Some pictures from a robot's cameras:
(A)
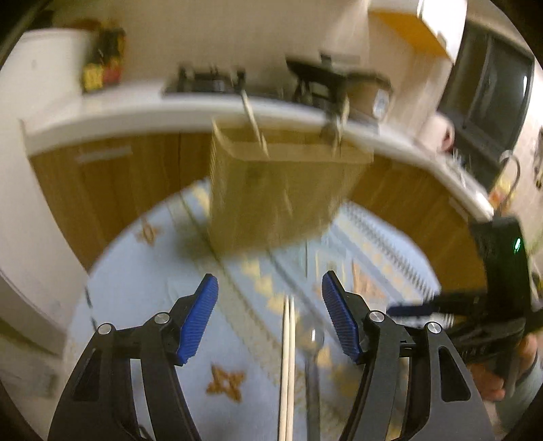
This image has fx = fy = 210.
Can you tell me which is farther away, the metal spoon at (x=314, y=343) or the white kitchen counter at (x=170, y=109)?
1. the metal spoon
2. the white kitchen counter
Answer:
2
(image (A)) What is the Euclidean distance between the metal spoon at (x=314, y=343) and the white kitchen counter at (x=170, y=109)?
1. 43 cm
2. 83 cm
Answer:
1
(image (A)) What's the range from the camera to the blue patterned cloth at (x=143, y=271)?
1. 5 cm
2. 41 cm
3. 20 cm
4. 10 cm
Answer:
3
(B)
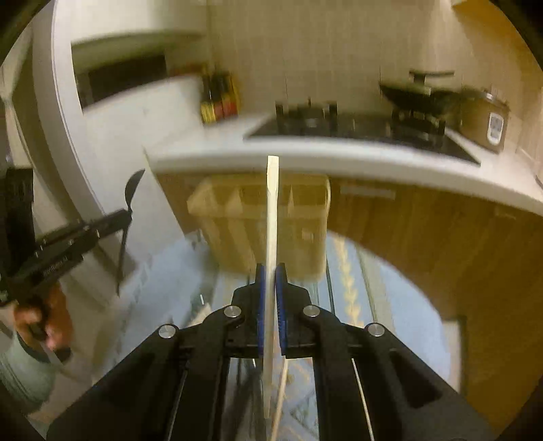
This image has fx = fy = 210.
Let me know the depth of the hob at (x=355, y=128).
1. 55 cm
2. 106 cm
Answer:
1
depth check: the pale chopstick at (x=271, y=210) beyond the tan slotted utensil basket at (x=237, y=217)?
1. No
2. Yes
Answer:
1
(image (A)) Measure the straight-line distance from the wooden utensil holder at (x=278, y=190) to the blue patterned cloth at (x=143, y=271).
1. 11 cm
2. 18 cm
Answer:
2
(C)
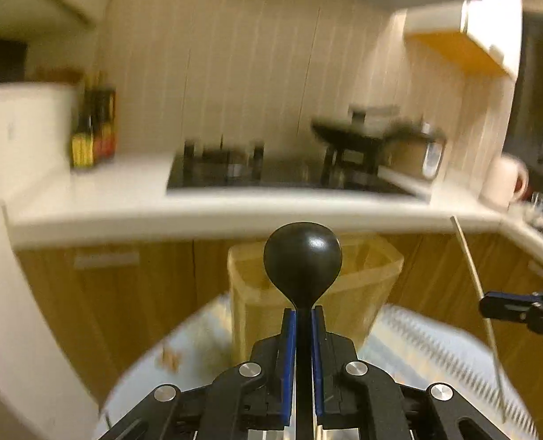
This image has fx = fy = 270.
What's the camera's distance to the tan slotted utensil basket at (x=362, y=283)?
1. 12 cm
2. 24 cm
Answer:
2
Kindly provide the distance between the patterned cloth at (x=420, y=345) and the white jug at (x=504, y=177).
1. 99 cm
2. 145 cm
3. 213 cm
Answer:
1
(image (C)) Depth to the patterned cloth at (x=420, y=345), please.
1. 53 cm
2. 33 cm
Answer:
2
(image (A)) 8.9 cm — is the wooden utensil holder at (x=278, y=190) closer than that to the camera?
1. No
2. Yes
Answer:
1
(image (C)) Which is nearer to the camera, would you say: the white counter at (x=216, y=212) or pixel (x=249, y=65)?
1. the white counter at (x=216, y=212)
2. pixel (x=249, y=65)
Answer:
1
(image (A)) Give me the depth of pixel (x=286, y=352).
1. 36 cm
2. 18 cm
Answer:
2
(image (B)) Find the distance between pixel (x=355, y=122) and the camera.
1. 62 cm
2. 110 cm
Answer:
1
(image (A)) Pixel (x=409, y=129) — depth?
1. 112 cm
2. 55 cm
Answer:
1
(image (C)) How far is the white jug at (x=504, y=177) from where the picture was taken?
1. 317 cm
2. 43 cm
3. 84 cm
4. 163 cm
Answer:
3
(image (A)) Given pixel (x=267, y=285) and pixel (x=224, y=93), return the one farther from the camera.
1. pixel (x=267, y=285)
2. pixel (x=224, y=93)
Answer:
2
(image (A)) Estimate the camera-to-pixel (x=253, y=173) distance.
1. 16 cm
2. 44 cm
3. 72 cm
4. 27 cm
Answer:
1
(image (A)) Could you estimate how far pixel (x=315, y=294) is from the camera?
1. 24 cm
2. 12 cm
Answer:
1
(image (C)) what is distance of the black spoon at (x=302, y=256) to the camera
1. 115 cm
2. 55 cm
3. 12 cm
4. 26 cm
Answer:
3
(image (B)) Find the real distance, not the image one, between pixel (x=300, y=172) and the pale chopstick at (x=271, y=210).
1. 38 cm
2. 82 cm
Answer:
1
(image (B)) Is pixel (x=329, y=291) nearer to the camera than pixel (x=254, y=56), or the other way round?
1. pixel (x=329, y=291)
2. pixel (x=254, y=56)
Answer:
1
